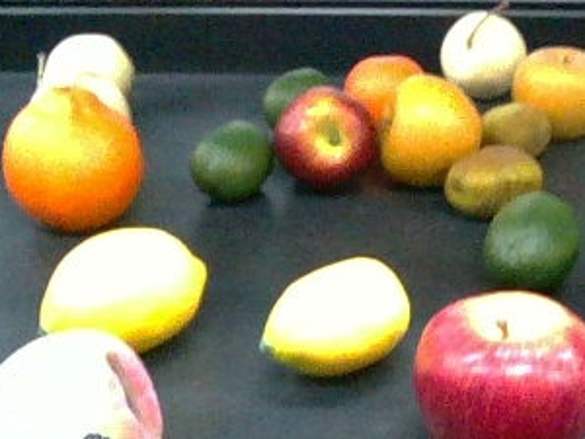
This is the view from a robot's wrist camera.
### In the camera's image, would moving the orange at x=73, y=160 straight to the right head it toward the lemon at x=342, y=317?
yes

### Shifting my gaze from the orange at x=73, y=160 to the lemon in this shot, do my eyes move right or left?
right

### Suppose a robot must pull the red apple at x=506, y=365, not push it, so it lines up with the image centre. Which side of the red apple should the gripper hold, left or right?
left

### Rejecting the object shown higher in the frame, which of the lemon or the orange at x=73, y=160 would be chosen?
the lemon

